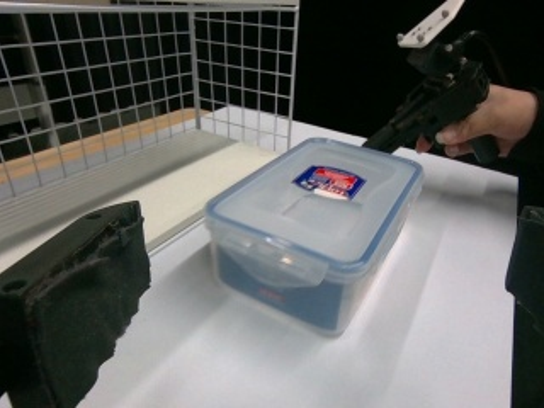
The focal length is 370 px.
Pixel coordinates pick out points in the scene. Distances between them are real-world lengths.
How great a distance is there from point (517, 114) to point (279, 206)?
0.859 feet

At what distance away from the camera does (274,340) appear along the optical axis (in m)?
0.248

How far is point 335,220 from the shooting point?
255 millimetres

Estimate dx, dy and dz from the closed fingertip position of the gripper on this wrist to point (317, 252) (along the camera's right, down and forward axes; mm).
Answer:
(12, 22, 111)

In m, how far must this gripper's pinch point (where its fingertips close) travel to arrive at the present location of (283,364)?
0.152

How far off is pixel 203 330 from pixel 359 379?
108 millimetres

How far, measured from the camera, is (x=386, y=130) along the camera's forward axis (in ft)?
1.238

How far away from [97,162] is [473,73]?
423 mm

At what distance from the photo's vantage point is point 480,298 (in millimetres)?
286

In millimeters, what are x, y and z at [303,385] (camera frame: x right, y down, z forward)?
(19, 109, 220)

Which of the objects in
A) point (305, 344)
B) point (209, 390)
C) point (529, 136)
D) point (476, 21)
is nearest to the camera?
point (209, 390)

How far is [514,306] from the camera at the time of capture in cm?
28.0

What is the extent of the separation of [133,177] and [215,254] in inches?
7.37

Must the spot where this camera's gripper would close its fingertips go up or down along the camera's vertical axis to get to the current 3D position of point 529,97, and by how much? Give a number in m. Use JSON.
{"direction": "up", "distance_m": 0.112}

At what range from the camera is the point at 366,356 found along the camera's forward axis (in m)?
0.239

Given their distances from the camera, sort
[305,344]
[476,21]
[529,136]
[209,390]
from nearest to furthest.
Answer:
[209,390], [305,344], [529,136], [476,21]

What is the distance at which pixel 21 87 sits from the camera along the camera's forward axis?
0.412 metres

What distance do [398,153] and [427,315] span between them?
333 millimetres

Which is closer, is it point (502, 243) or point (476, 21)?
point (502, 243)

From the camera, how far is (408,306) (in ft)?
0.911

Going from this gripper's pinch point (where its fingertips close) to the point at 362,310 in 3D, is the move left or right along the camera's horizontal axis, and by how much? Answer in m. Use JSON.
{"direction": "right", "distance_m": 0.053}

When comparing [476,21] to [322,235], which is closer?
[322,235]

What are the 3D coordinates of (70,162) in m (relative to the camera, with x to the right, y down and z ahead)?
(-0.240, -0.050, 0.453)

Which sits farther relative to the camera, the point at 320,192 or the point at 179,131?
the point at 179,131

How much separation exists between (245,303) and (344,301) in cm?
8.1

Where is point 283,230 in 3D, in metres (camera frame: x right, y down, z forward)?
(0.008, 0.017, 0.242)

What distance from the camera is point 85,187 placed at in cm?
38.9
